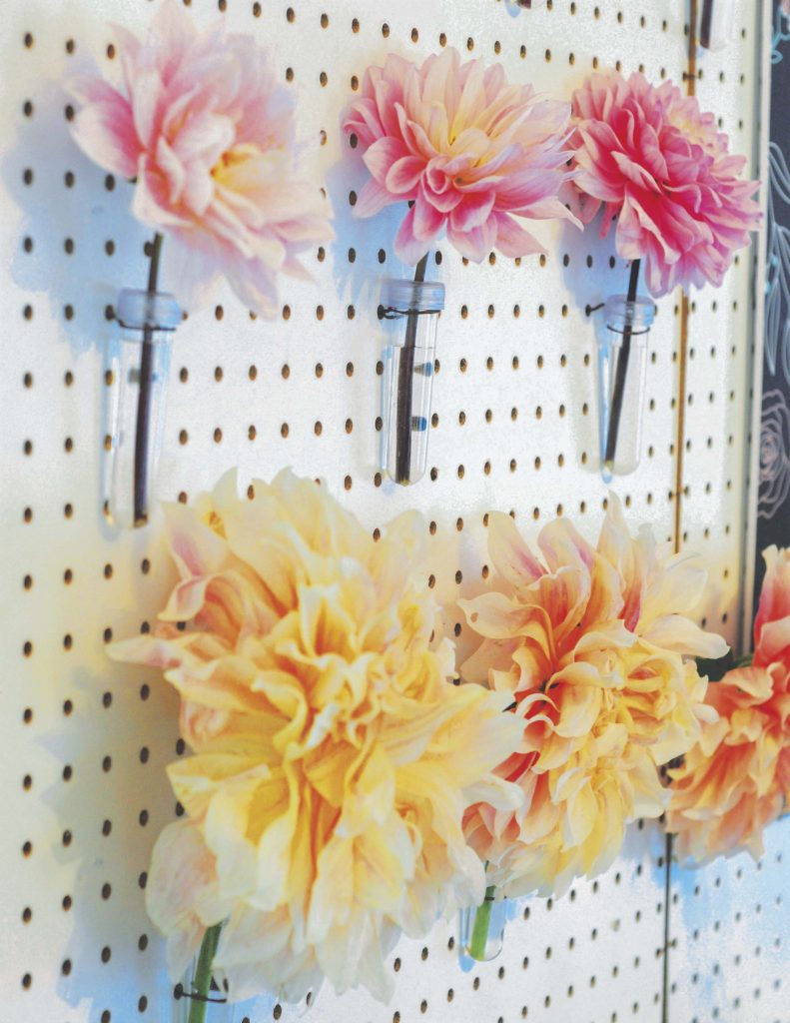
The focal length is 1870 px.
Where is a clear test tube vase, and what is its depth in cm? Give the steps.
Location: (137, 401)
Edge pixels: (127, 527), (148, 293)
Size in the image = √((148 − 127)² + (527 − 293)²) = 235 px
Real size ≈ 9.2 cm
Depth = focal length × real size / size in the image = 1870 × 9.2 / 235 = 73.2 cm
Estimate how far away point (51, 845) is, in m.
0.74
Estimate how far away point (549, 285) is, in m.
0.89
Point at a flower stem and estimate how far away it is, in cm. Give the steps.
Location: (144, 395)
Edge pixels: (136, 525), (157, 231)
Size in the image = √((157 − 136)² + (525 − 231)²) = 295 px
Real size ≈ 11.5 cm
Depth = focal length × real size / size in the image = 1870 × 11.5 / 295 = 72.9 cm
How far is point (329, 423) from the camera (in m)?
0.81
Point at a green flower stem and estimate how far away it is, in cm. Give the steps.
Location: (482, 925)
Edge pixels: (474, 957), (490, 885)
Size in the image = √((490 − 474)² + (957 − 885)²) = 74 px
Real size ≈ 3.4 cm
Depth = focal length × real size / size in the image = 1870 × 3.4 / 74 = 85.9 cm
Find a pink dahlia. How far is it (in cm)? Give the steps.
Location: (458, 154)
Edge pixels: (361, 96), (577, 223)
Size in the image = √((577 − 361)² + (223 − 96)²) = 251 px
Real size ≈ 10.5 cm
Depth = focal length × real size / size in the image = 1870 × 10.5 / 251 = 78.2 cm
